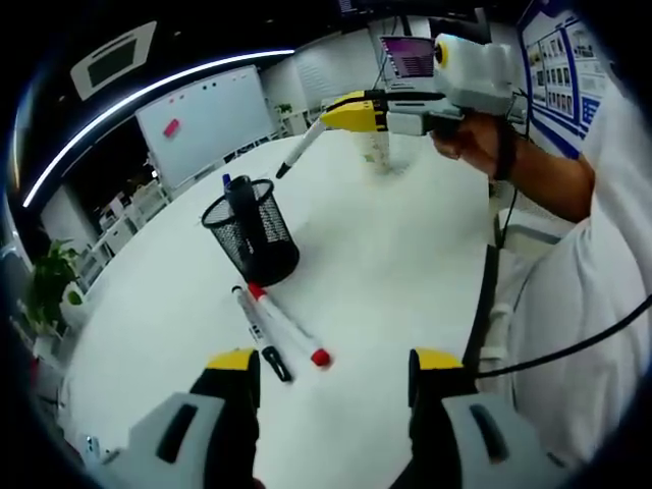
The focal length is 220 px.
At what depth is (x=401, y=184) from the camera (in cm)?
34.3

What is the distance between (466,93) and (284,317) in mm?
253

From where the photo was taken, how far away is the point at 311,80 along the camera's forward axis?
12.662 ft

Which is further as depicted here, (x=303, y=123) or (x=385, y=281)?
(x=303, y=123)

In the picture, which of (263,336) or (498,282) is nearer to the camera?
(263,336)

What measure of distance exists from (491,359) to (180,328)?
0.375 meters

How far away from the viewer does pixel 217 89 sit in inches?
37.13

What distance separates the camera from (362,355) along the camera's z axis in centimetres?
15.7

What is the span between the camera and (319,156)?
59.7 centimetres

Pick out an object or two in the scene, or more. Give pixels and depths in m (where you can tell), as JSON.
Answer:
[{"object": "black cap", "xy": [282, 170]}, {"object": "white table", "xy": [397, 255], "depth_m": 0.229}]

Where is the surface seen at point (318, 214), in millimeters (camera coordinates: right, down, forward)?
(-25, -53, 336)

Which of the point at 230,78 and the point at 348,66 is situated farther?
the point at 348,66

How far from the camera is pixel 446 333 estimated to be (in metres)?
0.149

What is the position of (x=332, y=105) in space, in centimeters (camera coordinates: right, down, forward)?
(-0.2, -15.3, 19.4)

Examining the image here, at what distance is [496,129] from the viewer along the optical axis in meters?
0.136

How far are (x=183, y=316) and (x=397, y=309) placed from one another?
10.95 inches

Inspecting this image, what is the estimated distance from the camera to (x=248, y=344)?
7.38 inches

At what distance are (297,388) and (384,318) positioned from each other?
9.5 centimetres
